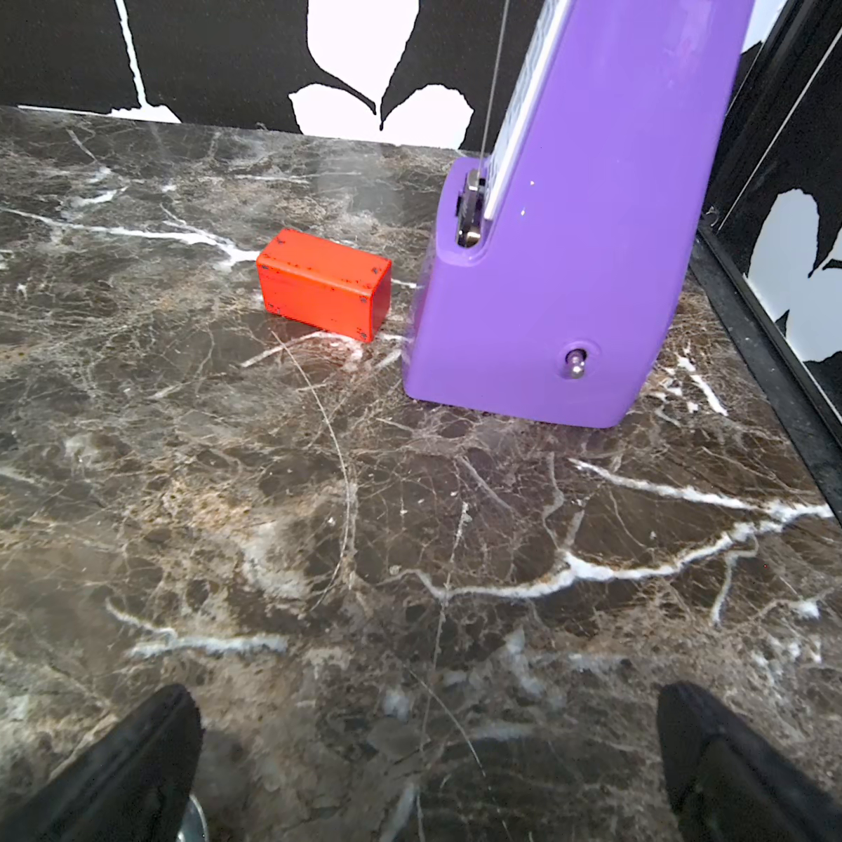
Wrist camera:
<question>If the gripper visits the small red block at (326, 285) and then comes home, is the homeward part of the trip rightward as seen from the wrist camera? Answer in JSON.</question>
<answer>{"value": "yes"}</answer>
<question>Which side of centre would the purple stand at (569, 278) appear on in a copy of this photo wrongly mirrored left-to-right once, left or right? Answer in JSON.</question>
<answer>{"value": "left"}</answer>
